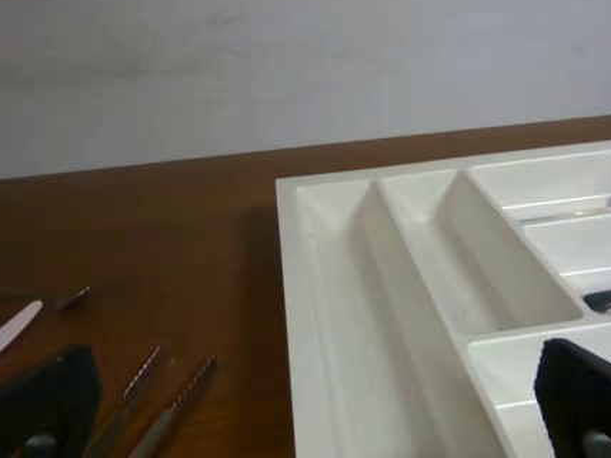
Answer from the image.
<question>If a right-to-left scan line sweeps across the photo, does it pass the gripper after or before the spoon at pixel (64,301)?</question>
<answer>before</answer>
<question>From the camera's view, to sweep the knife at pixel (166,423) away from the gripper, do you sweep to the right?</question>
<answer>no</answer>
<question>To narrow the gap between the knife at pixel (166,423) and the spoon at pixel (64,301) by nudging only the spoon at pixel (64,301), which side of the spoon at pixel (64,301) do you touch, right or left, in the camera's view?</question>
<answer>left</answer>
